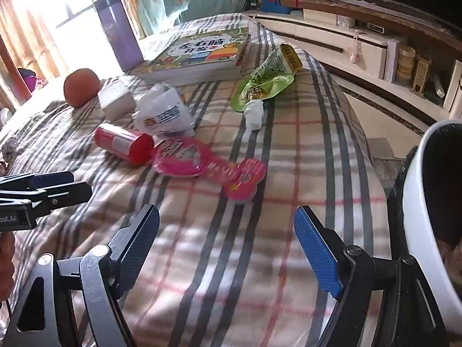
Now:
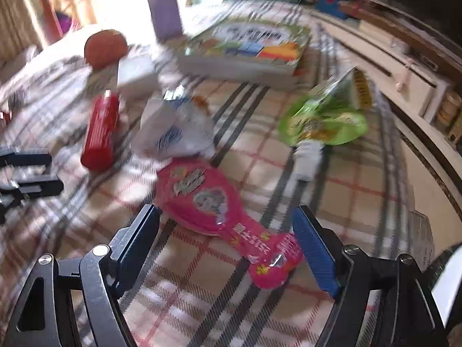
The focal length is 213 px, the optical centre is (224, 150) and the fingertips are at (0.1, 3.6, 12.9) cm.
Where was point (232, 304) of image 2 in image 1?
[223, 226]
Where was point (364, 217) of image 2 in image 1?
[311, 140]
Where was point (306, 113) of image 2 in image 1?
[249, 86]
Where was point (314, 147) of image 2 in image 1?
[257, 103]
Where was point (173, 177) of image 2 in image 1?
[161, 148]
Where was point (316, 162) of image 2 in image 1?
[262, 115]
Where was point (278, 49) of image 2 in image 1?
[222, 50]
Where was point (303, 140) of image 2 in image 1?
[248, 102]
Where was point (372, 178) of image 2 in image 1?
[311, 113]
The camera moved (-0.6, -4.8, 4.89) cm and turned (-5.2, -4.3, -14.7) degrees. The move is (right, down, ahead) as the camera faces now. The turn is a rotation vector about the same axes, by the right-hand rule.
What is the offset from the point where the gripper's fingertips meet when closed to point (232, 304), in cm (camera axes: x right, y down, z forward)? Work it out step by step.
In image 1: (223, 226)
Lens distortion: too large to triangulate
Depth ≈ 9.7 cm
Right of the camera ≈ 0.4 cm
Down from the camera ≈ 8.7 cm
From the fingertips = (right, down, depth) − fingertips = (0.4, 8.7, 9.7) − (0.1, 3.6, 12.9) = (0.3, 5.1, -3.2) cm
Between the fingers? no
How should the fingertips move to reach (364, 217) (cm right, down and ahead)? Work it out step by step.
In image 1: (311, 140)
Lens distortion: too large to triangulate
Depth ≈ 11.4 cm
Right of the camera ≈ 9.3 cm
Down from the camera ≈ 4.5 cm
From the fingertips = (right, down, depth) − fingertips = (9.3, 4.5, 11.4) − (0.1, 3.6, 12.9) = (9.2, 0.9, -1.5) cm
Between the fingers? no
